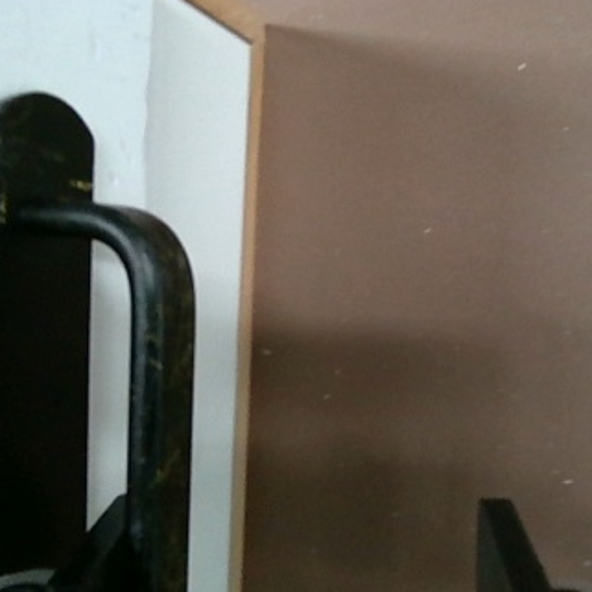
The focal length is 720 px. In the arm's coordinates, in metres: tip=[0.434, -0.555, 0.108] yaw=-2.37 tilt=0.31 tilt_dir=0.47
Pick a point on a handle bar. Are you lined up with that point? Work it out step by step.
Handle bar: pixel (163, 386)
Where the gripper would land: (424, 443)
Error right in the picture ≈ -0.011 m
Error up in the picture ≈ 0.045 m
Picture right, in the arm's axes = (cos(yaw), sin(yaw)) = (cos(-2.37), sin(-2.37)) = (-0.717, -0.697)
Picture up, in the arm's axes = (-sin(yaw), cos(yaw)) = (0.697, -0.717)
Move = error right * picture right + error up * picture up = -0.011 * (-0.717, -0.697) + 0.045 * (0.697, -0.717) = (0.039, -0.025) m
Target = tip + move = (0.434, -0.555) + (0.039, -0.025) = (0.473, -0.580) m
Distance to move = sqrt(0.039^2 + (-0.025)^2) = 0.046 m
Lined up (within 0.02 m)? 0.046 >= 0.02, so no
